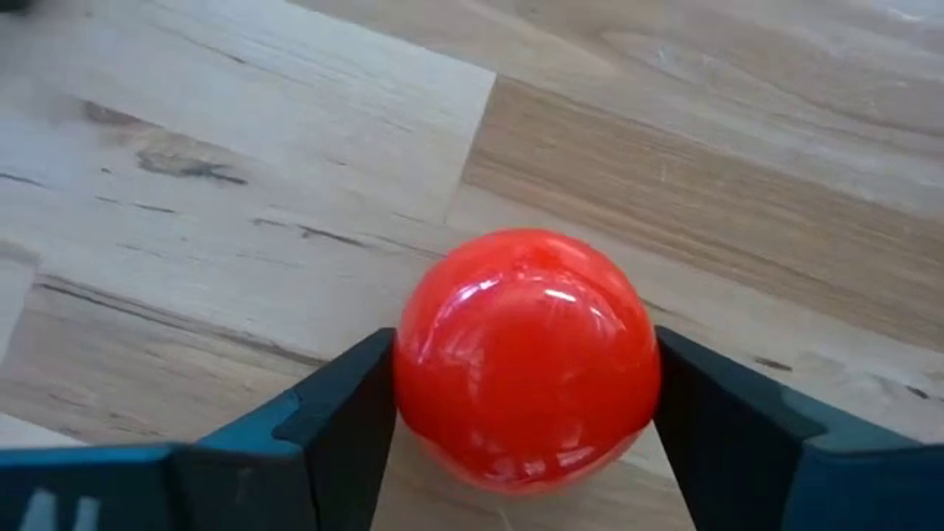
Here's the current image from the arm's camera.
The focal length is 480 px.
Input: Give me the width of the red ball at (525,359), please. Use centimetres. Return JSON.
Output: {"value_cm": 4.9}
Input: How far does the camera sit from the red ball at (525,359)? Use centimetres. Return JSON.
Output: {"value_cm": 8.2}
